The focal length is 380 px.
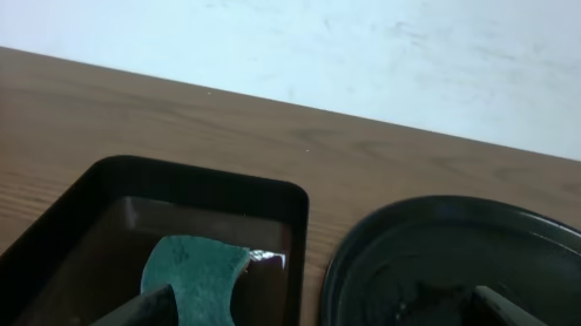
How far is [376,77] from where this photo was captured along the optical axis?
0.57 m

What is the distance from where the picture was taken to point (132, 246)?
1.049 ft

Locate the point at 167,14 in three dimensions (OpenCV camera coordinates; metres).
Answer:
(-0.175, -0.213, 0.566)

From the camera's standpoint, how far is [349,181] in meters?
0.45

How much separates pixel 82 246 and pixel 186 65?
360 mm

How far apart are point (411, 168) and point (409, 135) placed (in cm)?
10.6

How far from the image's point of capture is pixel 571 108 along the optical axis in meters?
0.56

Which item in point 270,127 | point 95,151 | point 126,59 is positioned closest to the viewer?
point 95,151

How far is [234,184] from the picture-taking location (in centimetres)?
35.1

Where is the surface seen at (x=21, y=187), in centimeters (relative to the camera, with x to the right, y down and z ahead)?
(-24.5, 2.2, 36.8)

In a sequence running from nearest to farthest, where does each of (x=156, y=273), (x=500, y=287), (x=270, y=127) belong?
(x=156, y=273) < (x=500, y=287) < (x=270, y=127)

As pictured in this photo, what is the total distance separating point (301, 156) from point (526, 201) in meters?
0.30

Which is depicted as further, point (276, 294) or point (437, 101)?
point (437, 101)

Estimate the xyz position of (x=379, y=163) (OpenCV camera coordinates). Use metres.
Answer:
(0.118, 0.001, 0.494)

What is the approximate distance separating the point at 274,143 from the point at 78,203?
0.24 m

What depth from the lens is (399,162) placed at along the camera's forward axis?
50.5cm

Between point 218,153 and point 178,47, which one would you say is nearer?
point 218,153

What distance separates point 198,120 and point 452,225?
348mm

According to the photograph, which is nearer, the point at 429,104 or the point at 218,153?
the point at 218,153

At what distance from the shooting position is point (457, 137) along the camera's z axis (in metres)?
0.60

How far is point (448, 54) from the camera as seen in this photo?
54.1 cm

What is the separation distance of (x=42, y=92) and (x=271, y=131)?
12.11 inches

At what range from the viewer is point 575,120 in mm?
572
